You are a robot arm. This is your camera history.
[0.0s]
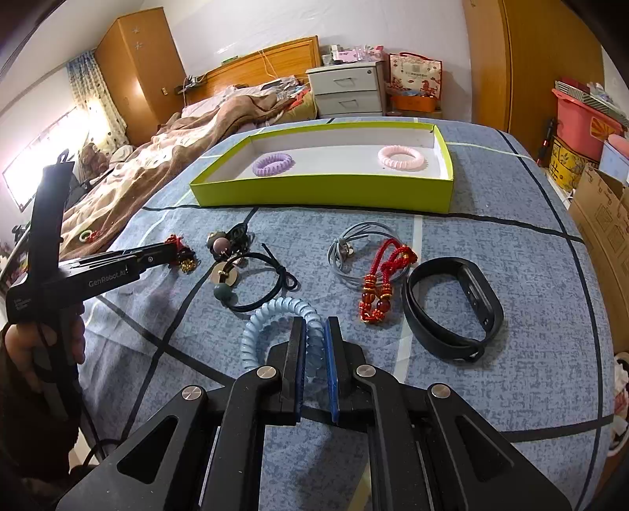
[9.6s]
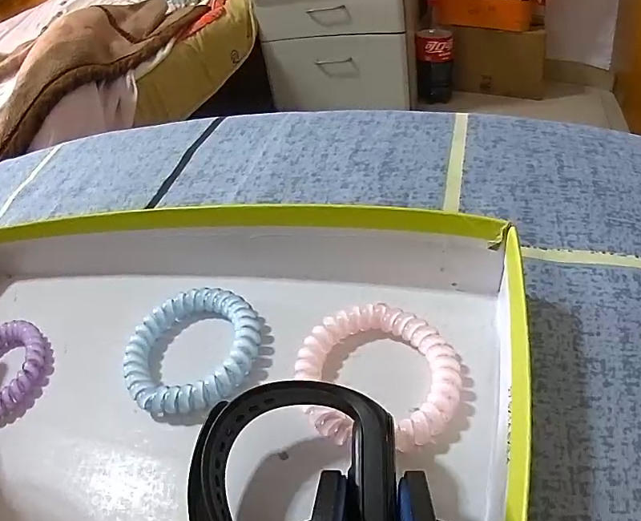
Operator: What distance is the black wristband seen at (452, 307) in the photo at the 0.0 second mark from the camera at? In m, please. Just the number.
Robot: 0.127
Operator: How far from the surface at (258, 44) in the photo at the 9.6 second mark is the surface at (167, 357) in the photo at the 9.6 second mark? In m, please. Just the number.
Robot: 1.269
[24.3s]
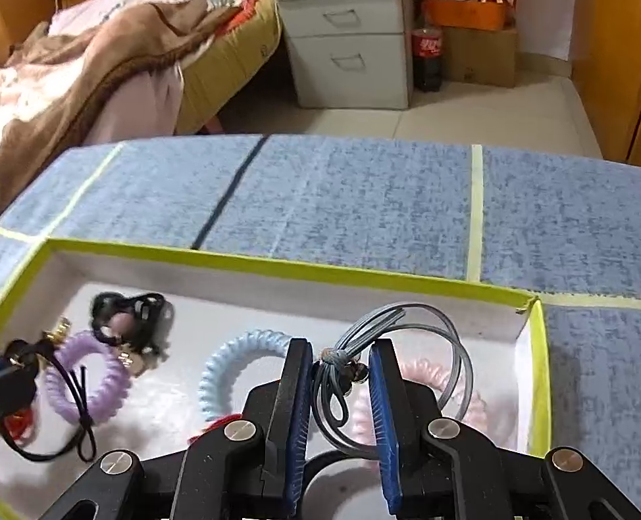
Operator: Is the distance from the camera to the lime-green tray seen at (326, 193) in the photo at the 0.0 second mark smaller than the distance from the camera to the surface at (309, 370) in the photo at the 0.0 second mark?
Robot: no
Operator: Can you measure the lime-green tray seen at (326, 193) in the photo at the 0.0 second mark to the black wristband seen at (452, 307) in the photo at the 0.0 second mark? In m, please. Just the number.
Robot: 0.135
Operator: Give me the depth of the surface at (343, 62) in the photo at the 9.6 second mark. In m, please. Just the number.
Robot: 1.246
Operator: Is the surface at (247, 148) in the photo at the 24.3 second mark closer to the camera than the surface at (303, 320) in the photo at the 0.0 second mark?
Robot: no
